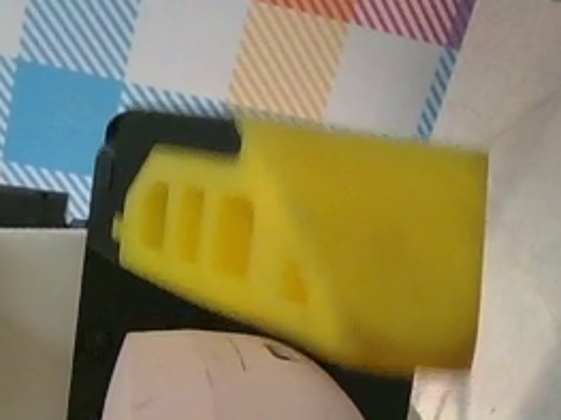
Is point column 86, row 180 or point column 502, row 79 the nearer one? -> point column 502, row 79
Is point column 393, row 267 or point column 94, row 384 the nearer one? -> point column 393, row 267
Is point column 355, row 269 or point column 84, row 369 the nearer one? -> point column 355, row 269
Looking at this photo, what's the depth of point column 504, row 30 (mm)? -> 618mm
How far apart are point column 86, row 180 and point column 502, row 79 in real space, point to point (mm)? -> 347mm
